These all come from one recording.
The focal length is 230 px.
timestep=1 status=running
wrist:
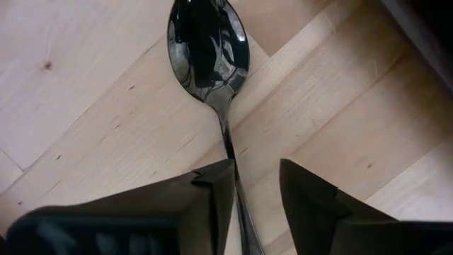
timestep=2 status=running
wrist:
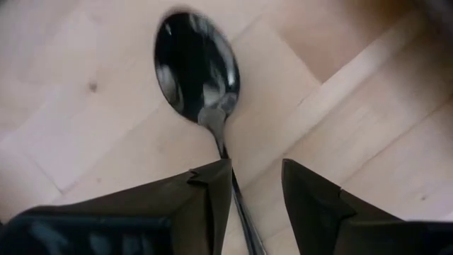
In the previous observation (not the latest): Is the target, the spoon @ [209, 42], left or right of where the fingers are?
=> From what I can see, left.
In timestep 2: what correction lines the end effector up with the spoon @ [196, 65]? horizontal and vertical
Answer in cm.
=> 2 cm to the left and 5 cm up, roughly.
